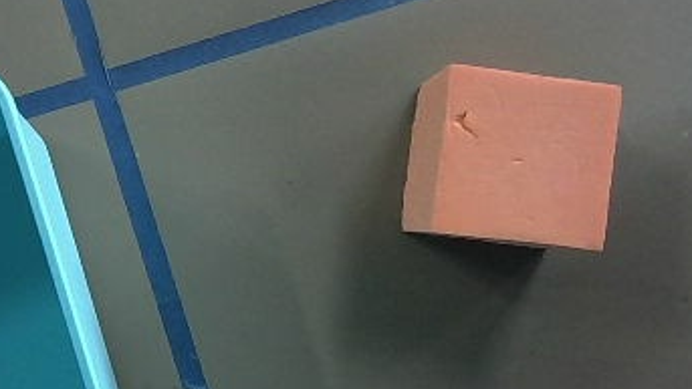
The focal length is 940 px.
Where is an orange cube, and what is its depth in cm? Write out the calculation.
Location: (511, 148)
Edges: (412, 145), (612, 169)
Size in pixels = sqrt((612 - 412)^2 + (169 - 145)^2) = 201 px
Physical size ≈ 7.4 cm
Depth = focal length * physical size / size in pixels = 940 * 7.4 / 201 = 34.6 cm
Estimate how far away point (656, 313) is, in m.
0.394
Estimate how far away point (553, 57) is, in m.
0.392
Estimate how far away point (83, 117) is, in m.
0.387
